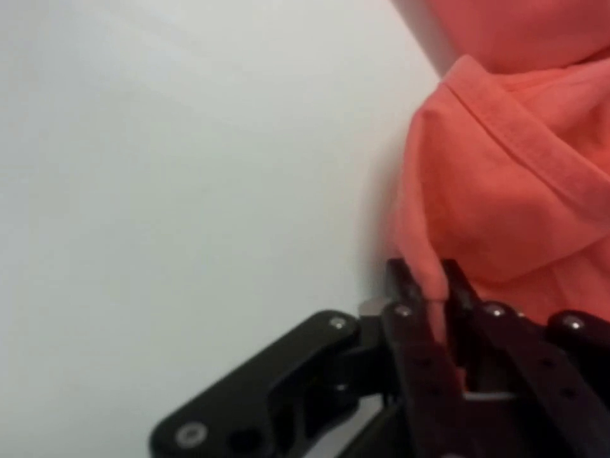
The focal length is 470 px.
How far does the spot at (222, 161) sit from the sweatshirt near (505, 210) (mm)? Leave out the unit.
97

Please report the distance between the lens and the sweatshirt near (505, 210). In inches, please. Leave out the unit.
5.7

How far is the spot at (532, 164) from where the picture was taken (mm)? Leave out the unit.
142

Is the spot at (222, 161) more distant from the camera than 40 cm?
No.

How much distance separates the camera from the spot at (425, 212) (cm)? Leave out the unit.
15.8

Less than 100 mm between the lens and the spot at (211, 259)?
No.

